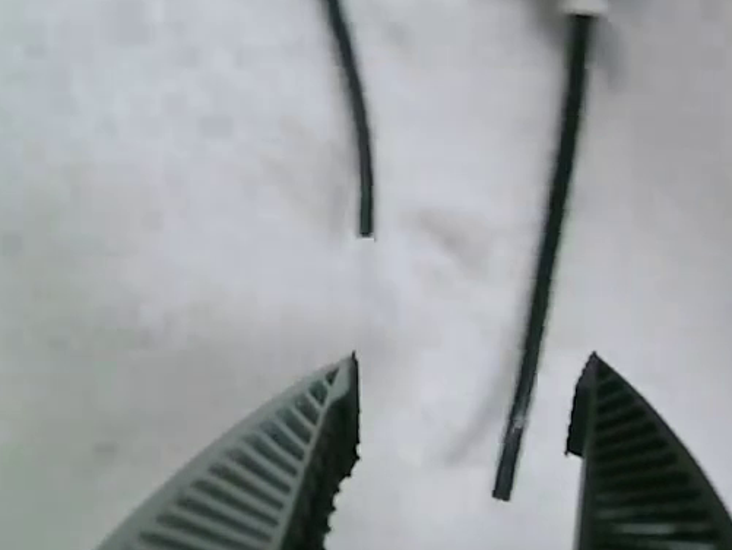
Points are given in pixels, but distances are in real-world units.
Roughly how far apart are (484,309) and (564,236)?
0.030 meters

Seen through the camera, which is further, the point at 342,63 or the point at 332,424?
the point at 342,63

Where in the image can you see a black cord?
(551, 198)

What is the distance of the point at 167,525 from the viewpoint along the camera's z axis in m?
0.086

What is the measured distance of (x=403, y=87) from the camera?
172 millimetres

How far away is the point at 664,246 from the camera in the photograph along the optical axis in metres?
0.170

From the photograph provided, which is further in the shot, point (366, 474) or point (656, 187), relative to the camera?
point (366, 474)

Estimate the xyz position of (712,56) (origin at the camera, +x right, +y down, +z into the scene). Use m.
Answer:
(0.085, -0.053, 0.157)

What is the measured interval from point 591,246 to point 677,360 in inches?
1.55

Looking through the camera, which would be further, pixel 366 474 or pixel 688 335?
pixel 366 474

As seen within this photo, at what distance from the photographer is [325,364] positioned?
196mm

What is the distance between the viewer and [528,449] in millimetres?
190

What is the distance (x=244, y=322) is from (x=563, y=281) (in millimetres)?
93

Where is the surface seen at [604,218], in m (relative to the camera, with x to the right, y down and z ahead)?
(0.063, -0.015, 0.171)

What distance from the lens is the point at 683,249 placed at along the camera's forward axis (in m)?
0.169

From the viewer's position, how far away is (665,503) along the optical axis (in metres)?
0.086

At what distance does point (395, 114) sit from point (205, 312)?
81mm

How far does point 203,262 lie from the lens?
0.642 ft
